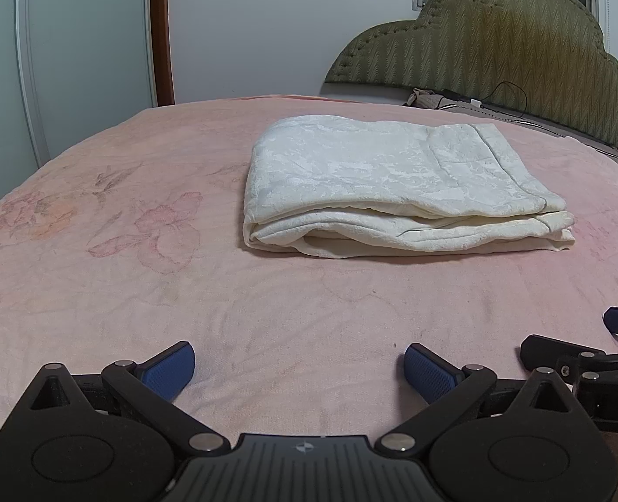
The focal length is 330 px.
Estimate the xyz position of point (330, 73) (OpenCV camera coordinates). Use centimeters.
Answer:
(10.3, -82.3, 135.8)

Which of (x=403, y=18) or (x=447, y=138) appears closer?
(x=447, y=138)

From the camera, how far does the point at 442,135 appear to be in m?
0.315

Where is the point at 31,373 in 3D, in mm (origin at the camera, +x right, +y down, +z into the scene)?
(-148, 62, 118)

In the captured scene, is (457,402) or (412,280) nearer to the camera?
(457,402)

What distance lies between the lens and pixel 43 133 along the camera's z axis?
26.89 inches

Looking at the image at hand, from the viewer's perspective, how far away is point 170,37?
1283mm

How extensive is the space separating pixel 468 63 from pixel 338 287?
1578 mm

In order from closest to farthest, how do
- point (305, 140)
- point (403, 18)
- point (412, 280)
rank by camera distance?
point (412, 280), point (305, 140), point (403, 18)

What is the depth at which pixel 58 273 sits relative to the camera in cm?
18.8

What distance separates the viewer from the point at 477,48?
46.62 inches

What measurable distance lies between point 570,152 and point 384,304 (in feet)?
2.601

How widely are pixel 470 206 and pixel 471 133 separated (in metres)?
0.154

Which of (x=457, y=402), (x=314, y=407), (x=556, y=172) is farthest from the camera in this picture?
(x=556, y=172)

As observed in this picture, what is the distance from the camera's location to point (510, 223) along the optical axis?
0.208m

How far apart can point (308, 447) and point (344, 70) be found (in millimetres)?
1554

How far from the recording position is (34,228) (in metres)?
0.231

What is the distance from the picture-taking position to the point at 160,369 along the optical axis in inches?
4.15

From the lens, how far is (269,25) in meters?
1.273

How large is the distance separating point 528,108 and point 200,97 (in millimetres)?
1697

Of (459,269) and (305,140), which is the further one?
(305,140)

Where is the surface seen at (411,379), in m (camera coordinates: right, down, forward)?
(0.044, 0.054, 0.127)

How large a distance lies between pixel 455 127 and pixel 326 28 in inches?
51.46
